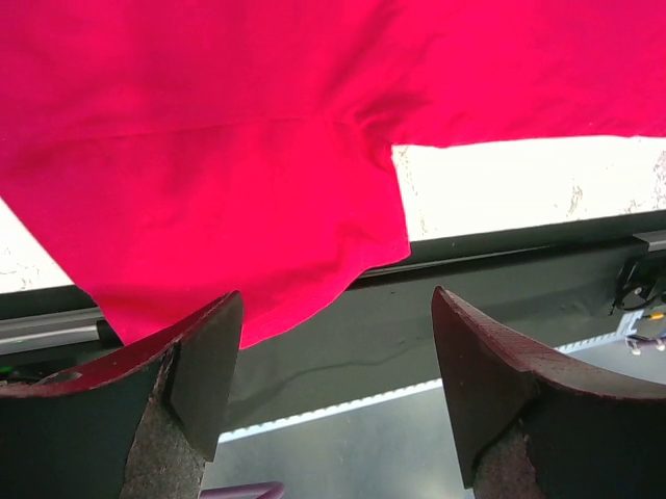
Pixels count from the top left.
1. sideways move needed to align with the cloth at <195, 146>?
Left 0.072m.
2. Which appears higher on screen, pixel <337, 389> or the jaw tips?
The jaw tips.
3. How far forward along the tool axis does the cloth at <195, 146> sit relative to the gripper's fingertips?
0.095m.
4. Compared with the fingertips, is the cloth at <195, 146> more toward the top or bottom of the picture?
Top.
